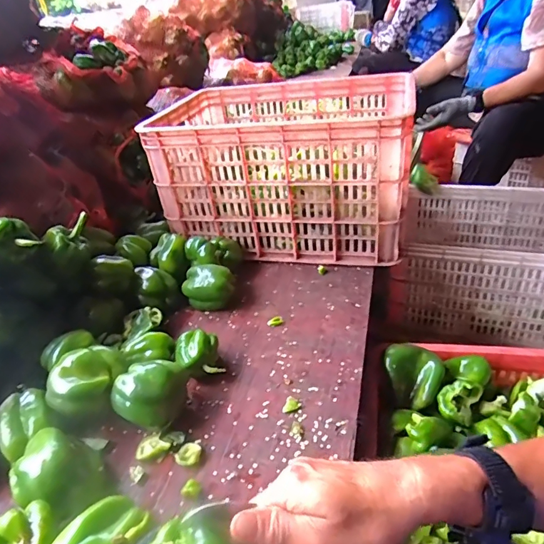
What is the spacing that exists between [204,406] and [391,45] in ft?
8.30

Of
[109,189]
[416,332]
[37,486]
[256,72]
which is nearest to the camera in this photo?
[37,486]

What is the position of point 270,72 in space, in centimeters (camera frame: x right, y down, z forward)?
(-0.8, -80.1, 170.3)

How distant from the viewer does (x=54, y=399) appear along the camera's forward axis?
1.736 feet

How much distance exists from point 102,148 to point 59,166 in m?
0.24

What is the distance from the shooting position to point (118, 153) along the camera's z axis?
3.453 ft

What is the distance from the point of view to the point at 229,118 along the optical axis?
1071mm

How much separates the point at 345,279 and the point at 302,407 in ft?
0.98

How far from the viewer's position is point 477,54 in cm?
145.1

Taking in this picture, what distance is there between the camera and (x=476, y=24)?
1.43 metres

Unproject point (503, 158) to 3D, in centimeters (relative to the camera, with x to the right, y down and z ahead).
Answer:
(71.3, -35.1, 130.6)

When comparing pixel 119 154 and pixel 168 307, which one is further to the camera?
pixel 119 154

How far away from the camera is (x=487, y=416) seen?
2.073 ft

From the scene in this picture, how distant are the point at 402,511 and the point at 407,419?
331 millimetres

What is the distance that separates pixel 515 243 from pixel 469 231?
0.12 meters

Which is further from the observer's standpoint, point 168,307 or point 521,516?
point 168,307

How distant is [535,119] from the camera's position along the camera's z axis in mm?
1234

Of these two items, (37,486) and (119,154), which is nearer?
(37,486)

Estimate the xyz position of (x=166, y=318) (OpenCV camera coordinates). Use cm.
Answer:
(-19.1, 8.4, 76.5)

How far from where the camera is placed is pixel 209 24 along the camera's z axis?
2529mm

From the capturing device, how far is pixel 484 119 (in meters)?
1.12

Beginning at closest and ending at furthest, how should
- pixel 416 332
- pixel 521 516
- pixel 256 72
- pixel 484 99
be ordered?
pixel 521 516 → pixel 416 332 → pixel 484 99 → pixel 256 72

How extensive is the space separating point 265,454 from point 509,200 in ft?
3.25
